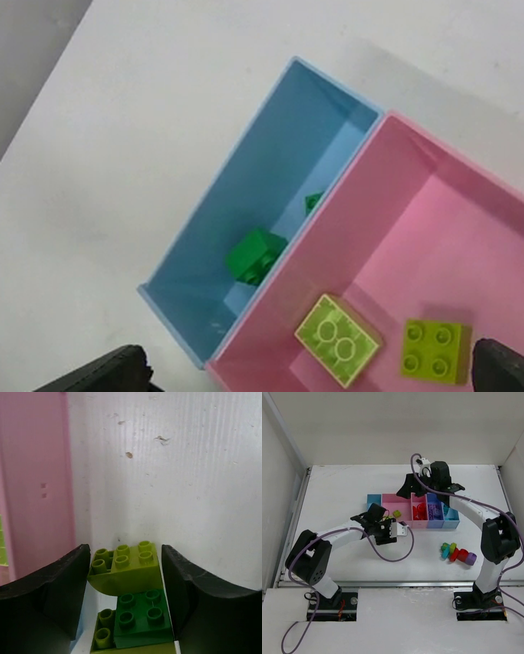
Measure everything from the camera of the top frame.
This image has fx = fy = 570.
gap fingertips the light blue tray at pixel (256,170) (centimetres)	22.0
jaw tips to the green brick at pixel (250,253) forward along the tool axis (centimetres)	16.0
